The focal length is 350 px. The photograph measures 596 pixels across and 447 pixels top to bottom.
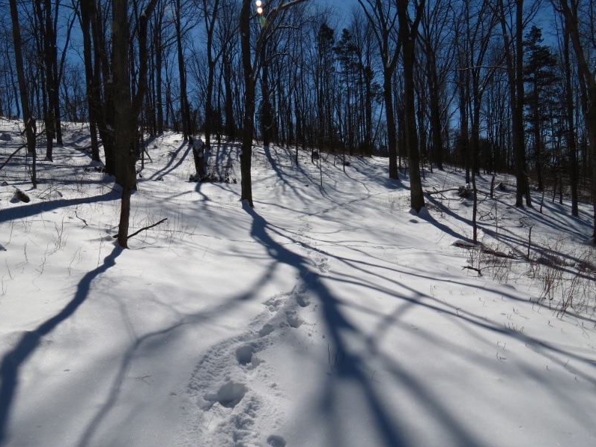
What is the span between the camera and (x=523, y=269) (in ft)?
21.4

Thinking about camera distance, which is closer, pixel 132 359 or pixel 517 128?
pixel 132 359

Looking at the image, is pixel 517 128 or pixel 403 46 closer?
pixel 403 46

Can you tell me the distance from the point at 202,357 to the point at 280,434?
2.83ft

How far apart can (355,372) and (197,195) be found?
1073 cm

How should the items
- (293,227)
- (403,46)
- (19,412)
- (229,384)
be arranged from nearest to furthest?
(19,412) < (229,384) < (293,227) < (403,46)

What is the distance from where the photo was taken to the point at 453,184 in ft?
62.1

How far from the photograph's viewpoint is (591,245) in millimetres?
11458

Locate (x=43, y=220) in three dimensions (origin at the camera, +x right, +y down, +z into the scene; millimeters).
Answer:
(-4194, -50, 5729)

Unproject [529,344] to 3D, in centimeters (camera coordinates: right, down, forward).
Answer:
(202, 105, 303)

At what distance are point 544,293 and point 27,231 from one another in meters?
7.19

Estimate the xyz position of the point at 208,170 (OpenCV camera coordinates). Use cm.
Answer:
(-490, -291, 1905)

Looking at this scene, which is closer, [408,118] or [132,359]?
[132,359]

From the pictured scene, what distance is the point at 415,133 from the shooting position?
11246mm

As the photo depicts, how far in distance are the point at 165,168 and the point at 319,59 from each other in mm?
17603

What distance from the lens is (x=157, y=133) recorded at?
2861 cm

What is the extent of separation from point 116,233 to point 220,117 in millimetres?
22887

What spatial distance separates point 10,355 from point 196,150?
14.5 meters

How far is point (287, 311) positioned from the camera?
3.58 meters

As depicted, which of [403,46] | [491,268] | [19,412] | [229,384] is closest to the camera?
[19,412]

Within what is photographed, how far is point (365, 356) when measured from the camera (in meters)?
2.78

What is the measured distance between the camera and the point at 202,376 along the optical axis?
95.5 inches

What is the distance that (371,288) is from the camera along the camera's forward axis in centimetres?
432
